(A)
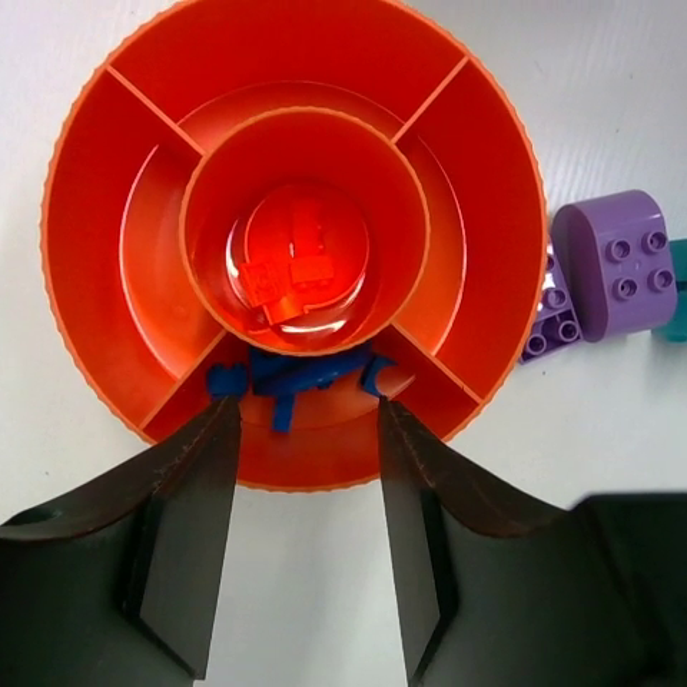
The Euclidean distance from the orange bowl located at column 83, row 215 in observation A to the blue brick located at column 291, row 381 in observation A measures 3.4 inches.
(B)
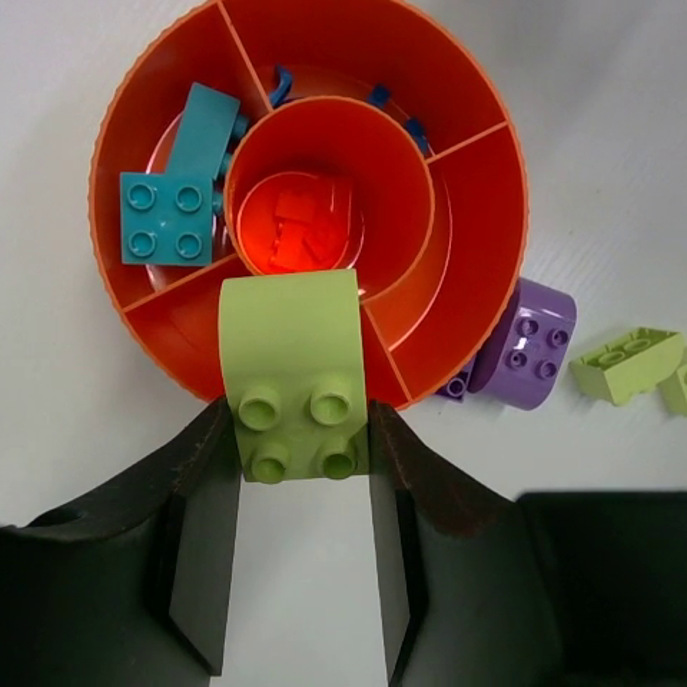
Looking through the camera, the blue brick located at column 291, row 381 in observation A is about 7.8 inches away.
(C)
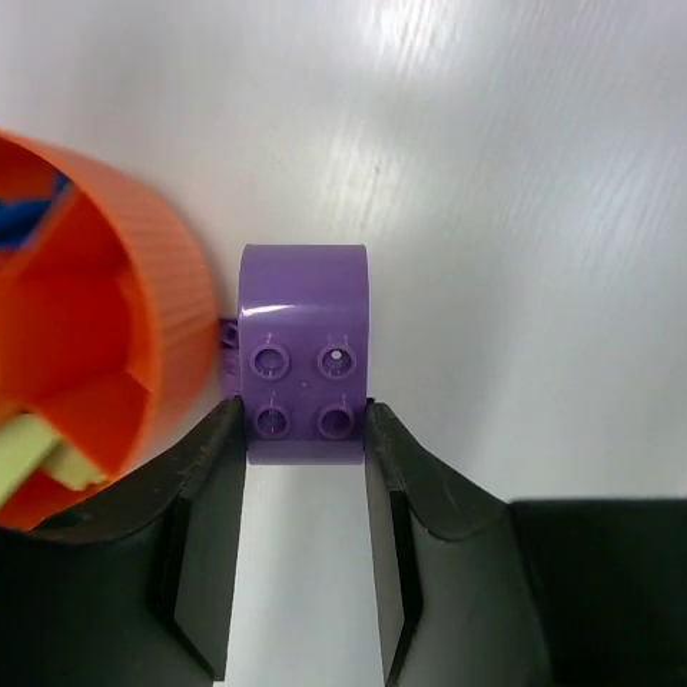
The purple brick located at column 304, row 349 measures 1.2 inches across.
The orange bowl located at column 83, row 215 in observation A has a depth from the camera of 6.9 inches.
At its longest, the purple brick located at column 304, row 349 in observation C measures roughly 2.2 inches.
